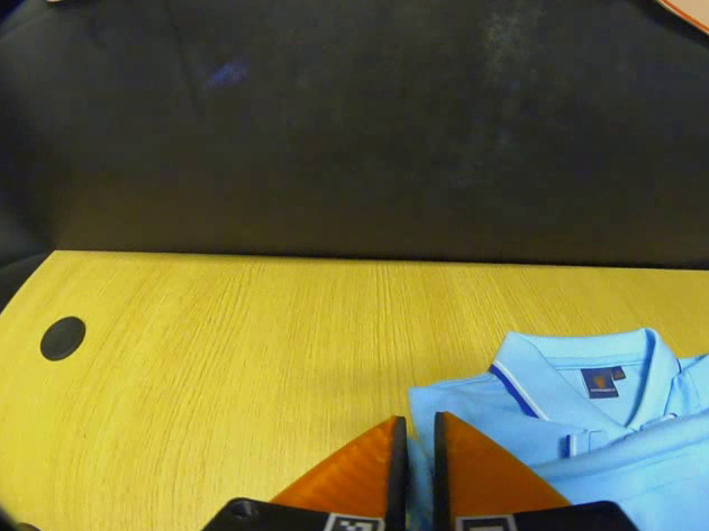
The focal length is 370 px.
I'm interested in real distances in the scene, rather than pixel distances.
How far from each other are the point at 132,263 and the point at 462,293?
316mm

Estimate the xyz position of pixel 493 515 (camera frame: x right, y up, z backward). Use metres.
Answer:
(0.029, -0.068, -0.061)

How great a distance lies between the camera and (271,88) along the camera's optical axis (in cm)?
21.5

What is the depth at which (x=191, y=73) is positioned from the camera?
0.201 meters

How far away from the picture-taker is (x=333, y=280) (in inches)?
11.64

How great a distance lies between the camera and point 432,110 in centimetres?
22.7

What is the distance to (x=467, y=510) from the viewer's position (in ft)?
0.219

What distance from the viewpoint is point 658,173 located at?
23.3 centimetres

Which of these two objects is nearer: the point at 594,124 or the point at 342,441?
the point at 342,441

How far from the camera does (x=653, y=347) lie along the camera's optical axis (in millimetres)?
204

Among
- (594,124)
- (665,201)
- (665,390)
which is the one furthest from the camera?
(665,201)

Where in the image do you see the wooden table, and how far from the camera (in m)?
(217, 371), 0.213 m

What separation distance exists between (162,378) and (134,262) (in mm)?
166

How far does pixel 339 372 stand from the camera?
0.216 metres

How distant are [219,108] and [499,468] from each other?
0.913 ft

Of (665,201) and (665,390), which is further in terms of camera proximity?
(665,201)

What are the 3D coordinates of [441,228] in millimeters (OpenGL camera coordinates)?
(72, 36, -296)

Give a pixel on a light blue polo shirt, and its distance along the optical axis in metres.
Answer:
(666, 495), 0.098 metres

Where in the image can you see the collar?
(583, 376)

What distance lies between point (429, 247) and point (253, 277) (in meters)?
0.156
